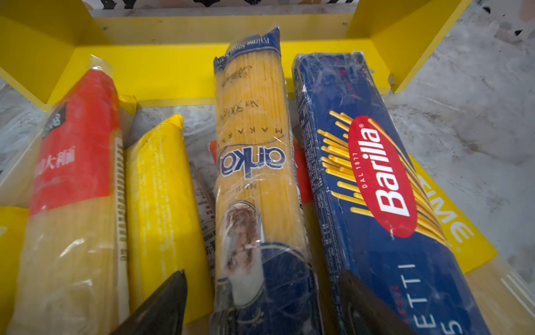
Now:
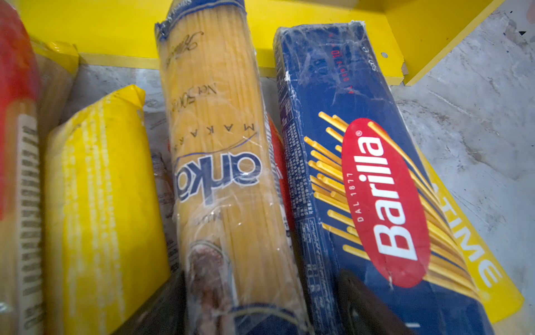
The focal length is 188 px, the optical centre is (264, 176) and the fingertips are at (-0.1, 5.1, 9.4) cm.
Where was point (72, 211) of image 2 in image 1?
[143, 193]
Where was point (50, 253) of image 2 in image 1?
[130, 219]
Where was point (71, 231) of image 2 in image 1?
[143, 205]
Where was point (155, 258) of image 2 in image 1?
[193, 223]
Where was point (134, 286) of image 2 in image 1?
[181, 239]
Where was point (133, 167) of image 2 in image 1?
[178, 165]
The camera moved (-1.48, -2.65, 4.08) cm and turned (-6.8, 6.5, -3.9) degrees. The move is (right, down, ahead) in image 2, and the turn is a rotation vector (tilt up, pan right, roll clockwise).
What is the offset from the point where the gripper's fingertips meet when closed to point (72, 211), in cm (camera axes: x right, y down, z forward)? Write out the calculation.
Match in image 1: (143, 193)
Lens distortion: small
With the camera's turn undone = (143, 193) rotated by (6.8, -6.5, 3.9) degrees = (110, 161)
Disparity in y = 161 - 211 = -50 px
Pixels from centre = 161 - 176 = -15 px
Depth = (focal length * move down - pixels from centre * move ahead) / disparity = (188 * (-2.65) - (-15) * 4.08) / (-50) = (-498.2 - (-61.2)) / (-50) = -437 / (-50) = 8.7 cm
Right of the camera = (x - centre x) * depth / focal length = (72 - 264) * 8.7 / 188 = -8.9 cm
Down from the camera = (y - centre y) * depth / focal length = (211 - 176) * 8.7 / 188 = 1.6 cm
Offset = (right, down, depth) - fingertips = (-8.9, 1.6, 8.7) - (-0.1, 5.1, 9.4) = (-8.8, -3.5, -0.7) cm
If I closed now, would that point be between the fingertips? no
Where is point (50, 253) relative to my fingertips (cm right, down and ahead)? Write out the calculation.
Match in image 1: (130, 219)
Lens distortion: small
With the camera's turn undone = (130, 219) rotated by (6.8, -6.5, 3.9) degrees = (96, 188)
Disparity in y = 188 - 253 = -65 px
Pixels from centre = 188 - 176 = 12 px
Depth = (focal length * move down - pixels from centre * move ahead) / disparity = (188 * (-2.65) - 12 * 4.08) / (-65) = (-498.2 - 48.96) / (-65) = -547.16 / (-65) = 8.4 cm
Right of the camera ~ -9.6 cm
Down from the camera ~ 3.2 cm
Offset = (right, down, depth) - fingertips = (-9.6, 3.2, 8.4) - (-0.1, 5.1, 9.4) = (-9.5, -1.9, -1.0) cm
If I closed now, would that point be between the fingertips? no
